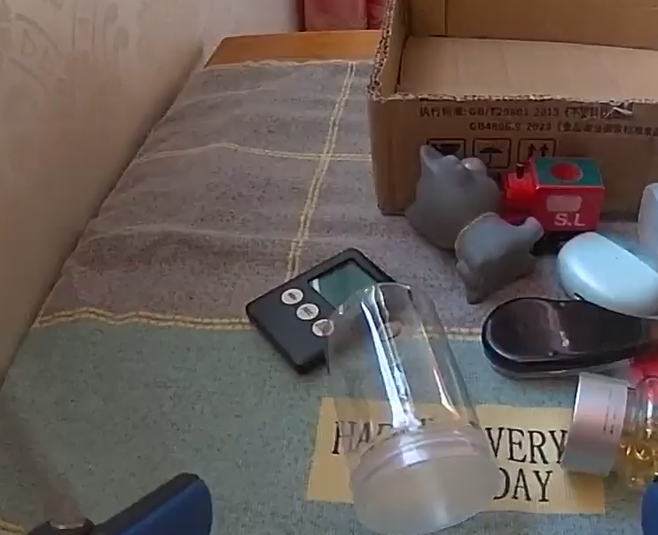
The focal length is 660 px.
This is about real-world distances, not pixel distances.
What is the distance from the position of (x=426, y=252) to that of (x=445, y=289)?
30 mm

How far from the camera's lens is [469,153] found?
34.1cm

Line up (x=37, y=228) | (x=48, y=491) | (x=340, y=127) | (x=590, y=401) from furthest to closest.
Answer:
(x=340, y=127)
(x=37, y=228)
(x=48, y=491)
(x=590, y=401)

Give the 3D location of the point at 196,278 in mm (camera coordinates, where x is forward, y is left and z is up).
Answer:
(355, 72, -5)

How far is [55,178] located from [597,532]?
1.143 feet

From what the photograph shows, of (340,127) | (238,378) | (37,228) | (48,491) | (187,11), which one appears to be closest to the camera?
(48,491)

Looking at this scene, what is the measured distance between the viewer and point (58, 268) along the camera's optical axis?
1.263 feet

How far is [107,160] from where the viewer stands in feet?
1.463

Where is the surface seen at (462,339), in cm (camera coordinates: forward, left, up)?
(30.5, -6.2, -3.4)

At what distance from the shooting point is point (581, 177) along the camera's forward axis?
0.314 meters

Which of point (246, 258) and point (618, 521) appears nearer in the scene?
point (618, 521)

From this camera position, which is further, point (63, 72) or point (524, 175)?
point (63, 72)

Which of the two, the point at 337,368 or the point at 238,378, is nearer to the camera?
the point at 337,368

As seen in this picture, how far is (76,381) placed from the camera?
1.015 feet

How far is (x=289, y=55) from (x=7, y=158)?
0.300m

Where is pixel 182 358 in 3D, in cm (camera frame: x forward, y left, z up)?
(31.6, 7.2, -4.3)

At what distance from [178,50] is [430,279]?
355 mm

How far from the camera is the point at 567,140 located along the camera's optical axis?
0.328m

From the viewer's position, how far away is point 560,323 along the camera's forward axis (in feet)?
0.925

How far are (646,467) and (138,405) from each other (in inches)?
8.69

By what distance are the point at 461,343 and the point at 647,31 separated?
381mm

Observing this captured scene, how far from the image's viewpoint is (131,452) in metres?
0.276

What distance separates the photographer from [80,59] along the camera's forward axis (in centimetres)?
39.5
